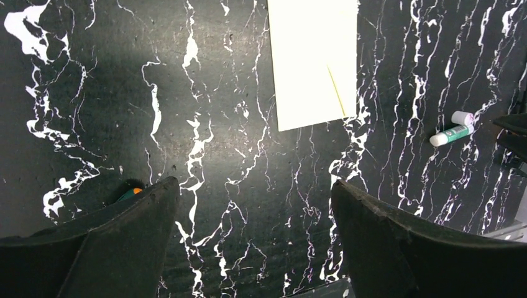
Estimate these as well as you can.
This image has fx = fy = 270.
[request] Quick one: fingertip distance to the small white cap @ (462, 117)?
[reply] ~42 cm.
